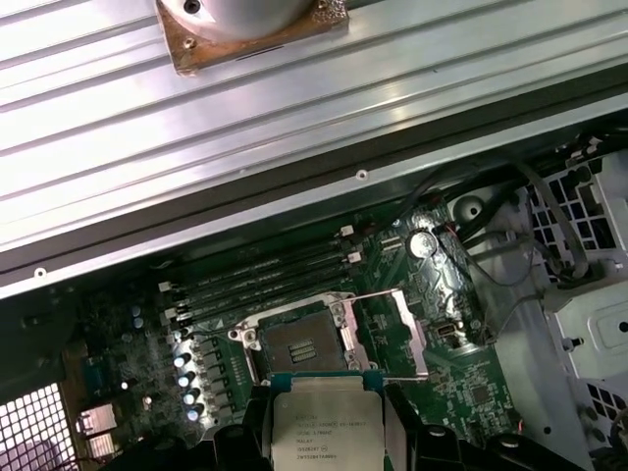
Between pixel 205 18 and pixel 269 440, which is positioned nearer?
pixel 269 440

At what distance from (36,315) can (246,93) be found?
0.762 ft

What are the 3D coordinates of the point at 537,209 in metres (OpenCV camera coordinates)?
(0.173, -0.024, 0.299)

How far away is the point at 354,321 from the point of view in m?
0.292

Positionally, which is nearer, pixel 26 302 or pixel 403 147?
pixel 403 147

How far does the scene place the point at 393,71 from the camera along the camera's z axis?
34.2cm

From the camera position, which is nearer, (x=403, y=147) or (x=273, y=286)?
(x=403, y=147)

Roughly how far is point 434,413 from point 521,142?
218 millimetres

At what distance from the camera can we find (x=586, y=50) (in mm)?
341

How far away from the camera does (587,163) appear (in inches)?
9.24

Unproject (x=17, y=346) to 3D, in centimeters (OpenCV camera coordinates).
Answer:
(-16.2, 5.8, 20.9)

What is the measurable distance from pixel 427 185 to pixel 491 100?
0.574 ft

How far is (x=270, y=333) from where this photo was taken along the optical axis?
299 mm

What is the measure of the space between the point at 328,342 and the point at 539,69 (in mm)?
300

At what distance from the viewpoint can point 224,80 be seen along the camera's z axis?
34.1cm

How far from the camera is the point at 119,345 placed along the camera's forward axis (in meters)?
0.301

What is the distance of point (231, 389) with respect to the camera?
0.297 meters

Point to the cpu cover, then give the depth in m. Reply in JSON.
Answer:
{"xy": [392, 334], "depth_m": 0.301}
